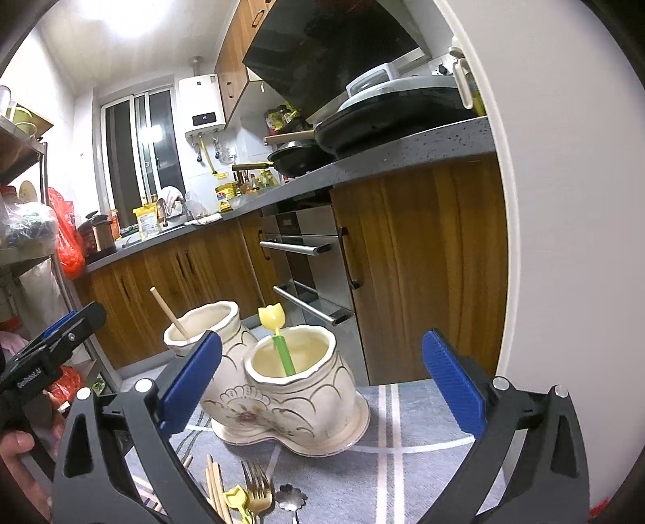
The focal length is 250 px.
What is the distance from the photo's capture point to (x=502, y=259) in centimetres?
26.3

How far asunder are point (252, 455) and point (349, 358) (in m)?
0.60

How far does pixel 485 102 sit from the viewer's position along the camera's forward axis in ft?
0.44

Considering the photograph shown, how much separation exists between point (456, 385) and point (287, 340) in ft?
0.59

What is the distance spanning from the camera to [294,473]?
18.0 cm

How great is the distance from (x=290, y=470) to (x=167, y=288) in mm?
1437

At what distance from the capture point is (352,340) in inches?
28.00

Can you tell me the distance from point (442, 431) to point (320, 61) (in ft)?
4.37

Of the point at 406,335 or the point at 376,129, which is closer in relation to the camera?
the point at 376,129

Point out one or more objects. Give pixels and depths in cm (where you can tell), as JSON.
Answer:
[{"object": "grey cloth", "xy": [407, 456], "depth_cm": 17.1}, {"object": "gold fork", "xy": [256, 490]}, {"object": "cream double-pot ceramic holder", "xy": [290, 399], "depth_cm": 16.8}, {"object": "wooden chopstick", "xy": [169, 312]}]

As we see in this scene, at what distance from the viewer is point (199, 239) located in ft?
4.54

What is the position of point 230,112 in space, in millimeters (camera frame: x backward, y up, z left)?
(-1553, 1157, 674)

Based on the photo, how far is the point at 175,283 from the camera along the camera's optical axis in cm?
133.4

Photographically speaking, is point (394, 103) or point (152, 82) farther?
point (152, 82)

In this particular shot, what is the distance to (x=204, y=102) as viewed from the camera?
156.8 cm

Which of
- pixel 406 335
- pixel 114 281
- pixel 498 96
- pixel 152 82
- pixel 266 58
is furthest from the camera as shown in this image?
pixel 152 82

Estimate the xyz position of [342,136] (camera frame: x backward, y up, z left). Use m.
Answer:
(-0.393, 0.223, -0.040)

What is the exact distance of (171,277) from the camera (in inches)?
51.83
